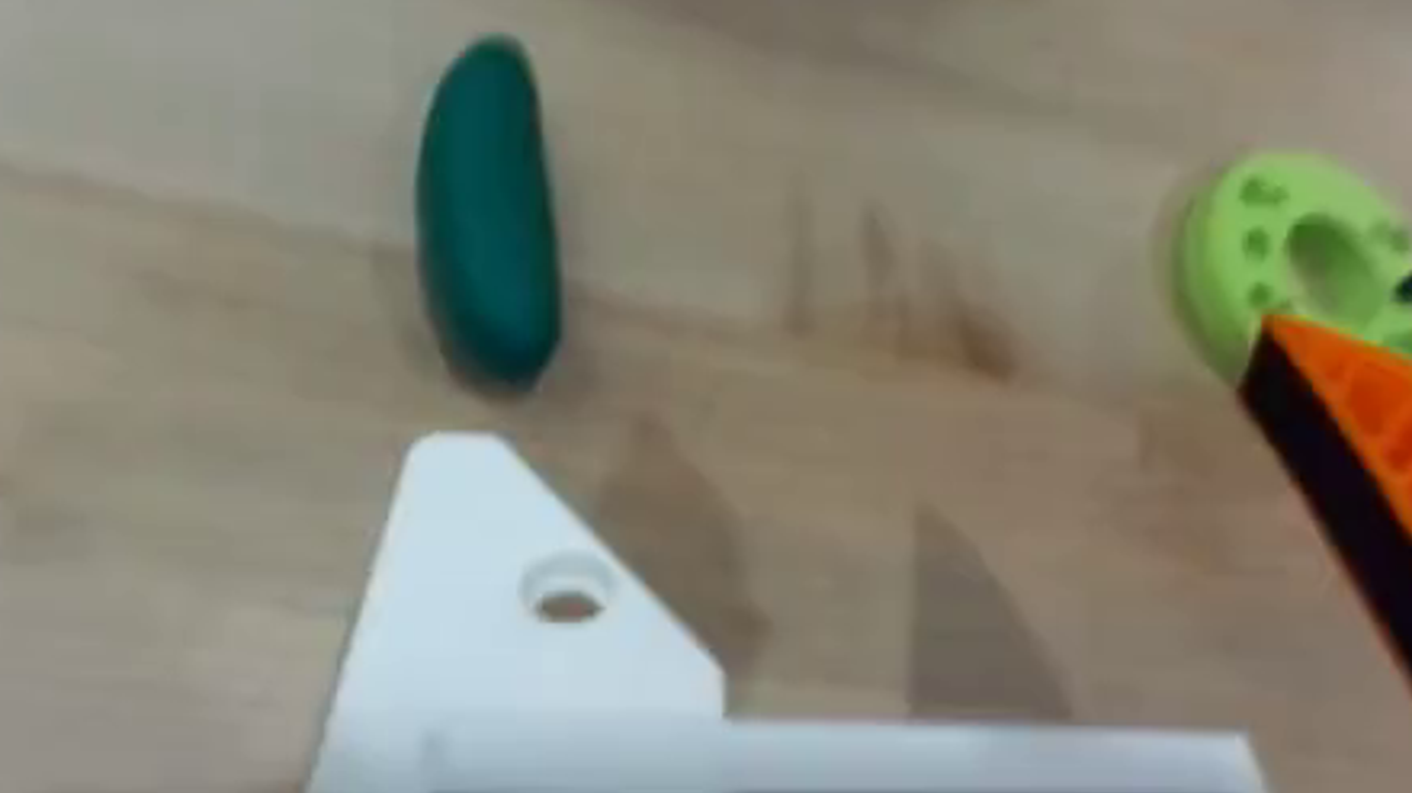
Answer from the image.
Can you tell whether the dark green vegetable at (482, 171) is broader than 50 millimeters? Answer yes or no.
no
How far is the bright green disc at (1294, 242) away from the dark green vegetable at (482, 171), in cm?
27 centimeters
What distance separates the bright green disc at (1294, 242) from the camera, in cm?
39 centimeters
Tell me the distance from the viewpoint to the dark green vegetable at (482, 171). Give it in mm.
279 millimeters
